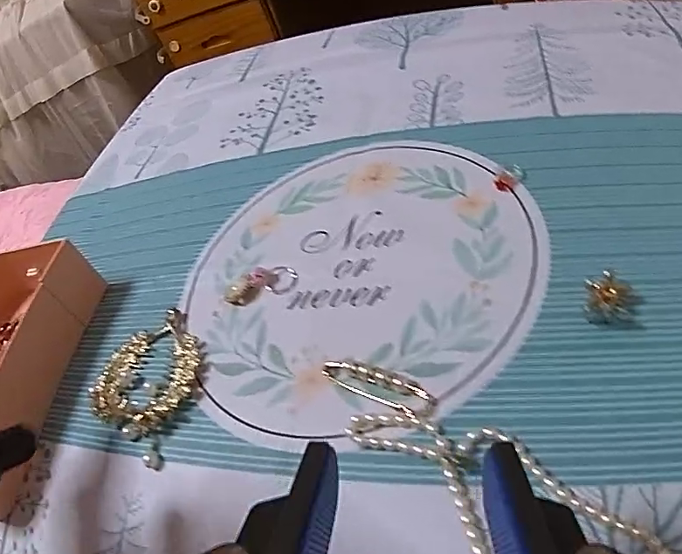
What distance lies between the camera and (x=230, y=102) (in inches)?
18.53

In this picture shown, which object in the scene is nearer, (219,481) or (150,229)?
(219,481)

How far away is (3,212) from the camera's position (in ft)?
2.845

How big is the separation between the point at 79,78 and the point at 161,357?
4.292 feet

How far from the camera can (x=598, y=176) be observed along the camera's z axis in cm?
26.5

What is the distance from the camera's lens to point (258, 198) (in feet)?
1.151

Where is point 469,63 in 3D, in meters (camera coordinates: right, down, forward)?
(0.094, -0.167, 0.382)

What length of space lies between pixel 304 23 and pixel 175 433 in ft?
3.796

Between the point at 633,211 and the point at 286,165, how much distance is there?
22.7 cm

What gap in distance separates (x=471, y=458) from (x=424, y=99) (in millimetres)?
263

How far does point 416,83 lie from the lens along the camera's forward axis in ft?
1.261

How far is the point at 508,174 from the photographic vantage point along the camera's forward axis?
28.6cm

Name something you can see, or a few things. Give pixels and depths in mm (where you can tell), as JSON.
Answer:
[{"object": "gold brooch", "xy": [607, 297], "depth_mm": 202}, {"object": "tree-print cloth", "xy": [669, 206], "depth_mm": 235}, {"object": "small ring charm", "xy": [253, 283]}, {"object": "gold leaf bracelet", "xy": [144, 384]}, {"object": "pearl necklace", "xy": [464, 502]}, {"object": "peach tray", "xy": [44, 303], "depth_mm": 298}]

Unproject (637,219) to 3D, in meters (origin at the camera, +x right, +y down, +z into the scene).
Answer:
(0.147, -0.031, 0.237)

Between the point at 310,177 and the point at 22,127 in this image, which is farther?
the point at 22,127

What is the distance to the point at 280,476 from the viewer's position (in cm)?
21.5

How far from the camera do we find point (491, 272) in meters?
0.247

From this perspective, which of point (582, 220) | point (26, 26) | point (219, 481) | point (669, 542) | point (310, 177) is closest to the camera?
point (669, 542)
